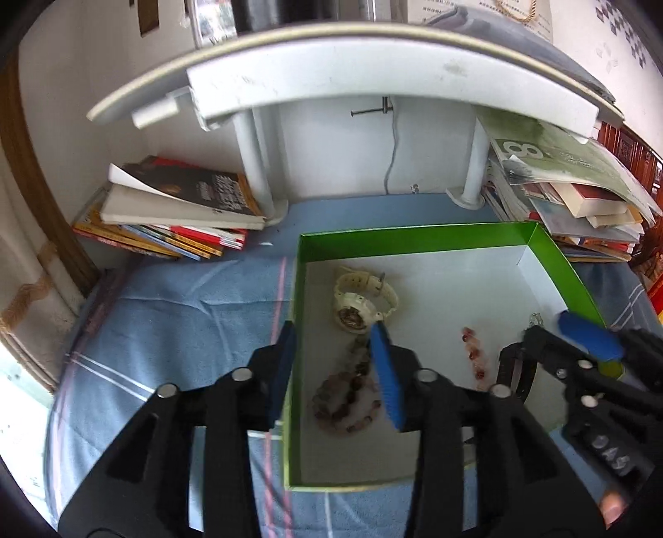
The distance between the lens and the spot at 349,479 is 13.9 centimetres.
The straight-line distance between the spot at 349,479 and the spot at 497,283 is 25.6 centimetres.
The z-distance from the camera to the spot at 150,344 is 22.9 centimetres.
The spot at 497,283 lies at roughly 25.4 centimetres from the camera.
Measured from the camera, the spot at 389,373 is 8.2 centimetres away.
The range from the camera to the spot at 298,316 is 18.7 centimetres.
